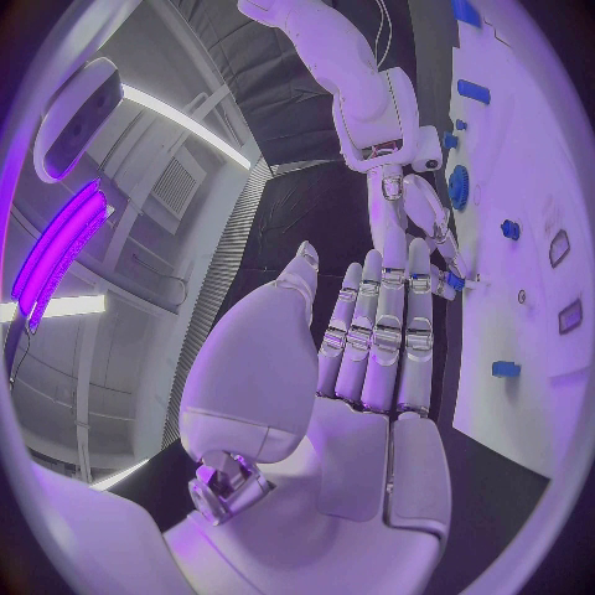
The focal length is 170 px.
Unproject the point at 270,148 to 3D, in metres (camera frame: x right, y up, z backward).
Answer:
(-0.249, 1.009, -1.185)

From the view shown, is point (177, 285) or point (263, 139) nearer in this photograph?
point (263, 139)

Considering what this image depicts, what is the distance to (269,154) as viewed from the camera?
48.62 inches

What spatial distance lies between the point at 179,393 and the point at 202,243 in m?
1.281

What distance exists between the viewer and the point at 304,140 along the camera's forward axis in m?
1.085

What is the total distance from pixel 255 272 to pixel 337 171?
83.1 cm

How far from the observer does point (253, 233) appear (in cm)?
131.4

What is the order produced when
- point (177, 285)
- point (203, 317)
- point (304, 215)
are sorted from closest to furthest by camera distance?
point (304, 215) < point (203, 317) < point (177, 285)

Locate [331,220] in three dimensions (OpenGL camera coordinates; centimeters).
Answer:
(18.8, 38.7, -97.6)

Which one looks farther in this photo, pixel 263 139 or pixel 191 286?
pixel 191 286

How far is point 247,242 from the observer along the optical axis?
1318mm

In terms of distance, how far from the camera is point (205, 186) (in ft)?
6.210

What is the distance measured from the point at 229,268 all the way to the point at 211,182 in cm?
140.6

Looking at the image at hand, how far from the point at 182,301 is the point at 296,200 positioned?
1.379m

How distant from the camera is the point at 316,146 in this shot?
3.623 ft

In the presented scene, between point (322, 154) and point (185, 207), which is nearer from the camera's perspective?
point (322, 154)

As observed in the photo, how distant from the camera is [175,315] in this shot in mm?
1490

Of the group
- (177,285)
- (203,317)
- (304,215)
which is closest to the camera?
(304,215)

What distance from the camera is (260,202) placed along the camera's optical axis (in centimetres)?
139.8

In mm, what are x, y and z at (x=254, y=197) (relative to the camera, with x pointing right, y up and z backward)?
(-465, 822, -1553)

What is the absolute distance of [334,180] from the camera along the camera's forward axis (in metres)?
1.063

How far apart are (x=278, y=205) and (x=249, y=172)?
38.72 inches

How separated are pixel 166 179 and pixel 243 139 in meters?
1.289
